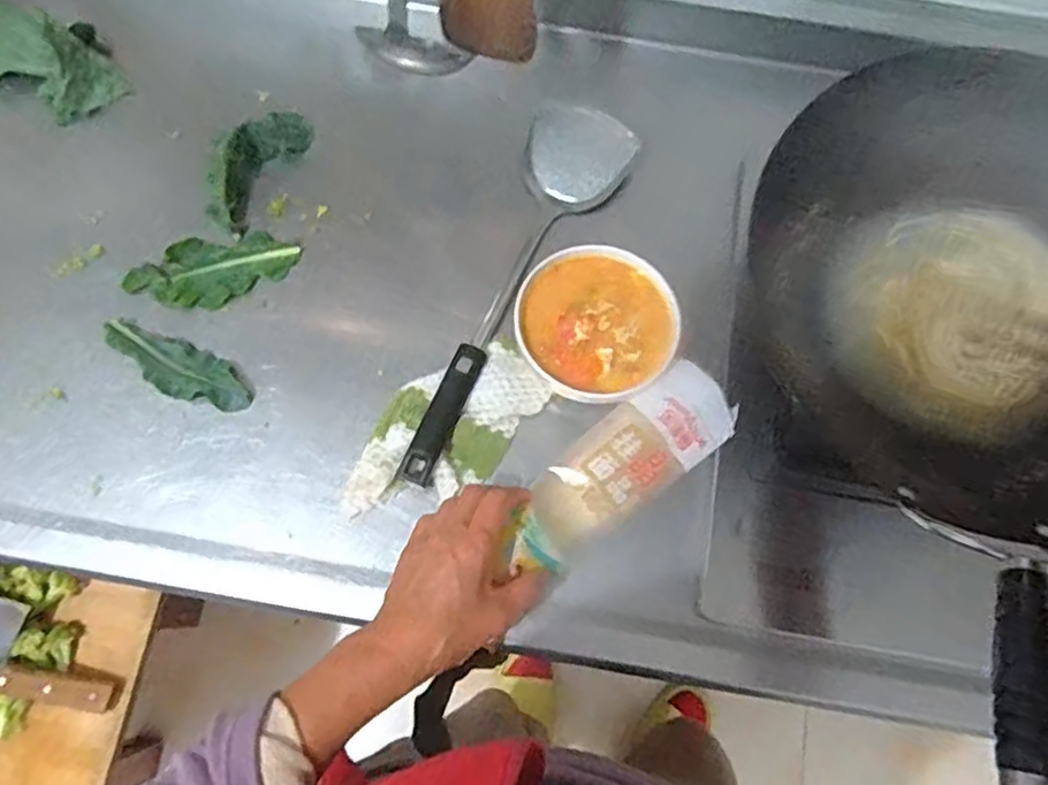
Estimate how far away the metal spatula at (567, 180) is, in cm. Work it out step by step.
Edges: (599, 110), (413, 484)
True span ≈ 35.7 cm
Span in the image = sqrt((599 - 413)^2 + (484 - 110)^2) = 418 px
Focal length ≈ 720 px
Distance from the camera = focal length * true span / span in the image = 720 * 35.7 / 418 = 61.5 cm
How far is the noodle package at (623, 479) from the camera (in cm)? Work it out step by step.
Edges: (508, 566), (724, 393)
True span ≈ 20.9 cm
Span in the image = sqrt((724 - 508)^2 + (566 - 393)^2) = 277 px
Distance from the camera = focal length * true span / span in the image = 720 * 20.9 / 277 = 54.3 cm
